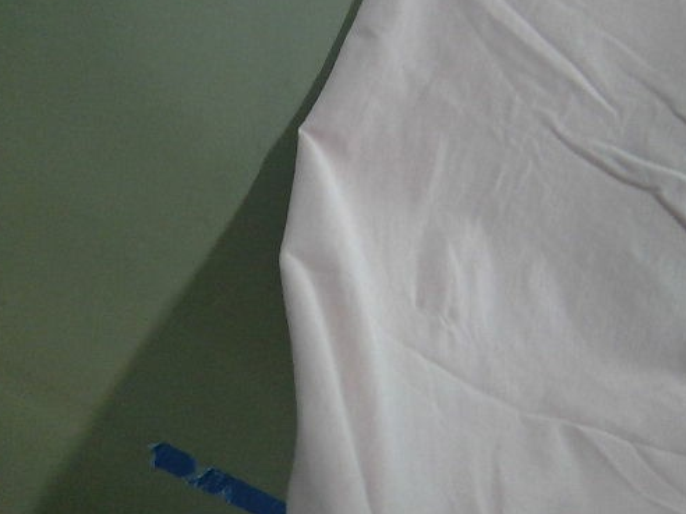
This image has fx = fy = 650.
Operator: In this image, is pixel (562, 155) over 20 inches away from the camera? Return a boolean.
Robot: False
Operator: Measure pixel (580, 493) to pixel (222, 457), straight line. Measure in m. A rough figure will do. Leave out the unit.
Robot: 0.16
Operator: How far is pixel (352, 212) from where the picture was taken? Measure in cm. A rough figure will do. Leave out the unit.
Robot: 27
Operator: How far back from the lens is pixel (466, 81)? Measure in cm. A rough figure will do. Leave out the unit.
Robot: 29
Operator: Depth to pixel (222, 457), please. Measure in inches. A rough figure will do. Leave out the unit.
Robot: 11
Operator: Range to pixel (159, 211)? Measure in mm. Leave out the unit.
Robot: 267
